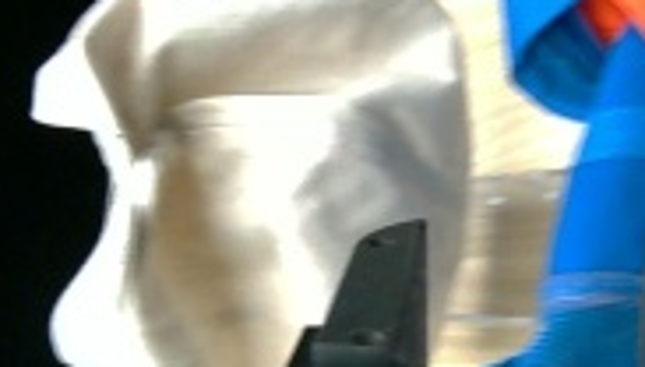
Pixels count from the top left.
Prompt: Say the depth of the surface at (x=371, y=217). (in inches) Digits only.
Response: 10.5

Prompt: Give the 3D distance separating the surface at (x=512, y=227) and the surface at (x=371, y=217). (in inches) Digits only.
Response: 6.1

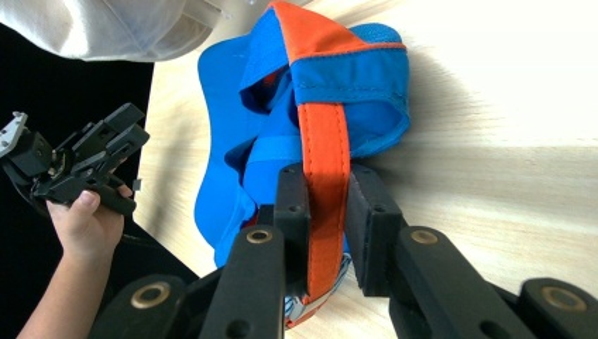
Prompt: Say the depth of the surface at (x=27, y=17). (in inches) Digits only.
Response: 7.4

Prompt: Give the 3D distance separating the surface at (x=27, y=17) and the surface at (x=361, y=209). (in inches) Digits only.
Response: 9.3

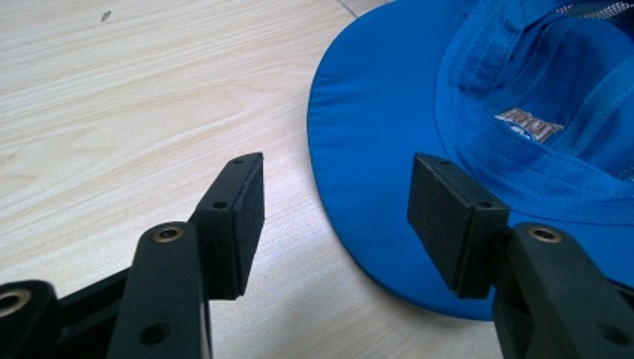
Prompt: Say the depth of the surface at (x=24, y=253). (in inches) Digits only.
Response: 5.8

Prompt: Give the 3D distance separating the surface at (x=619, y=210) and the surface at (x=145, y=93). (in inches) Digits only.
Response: 9.9

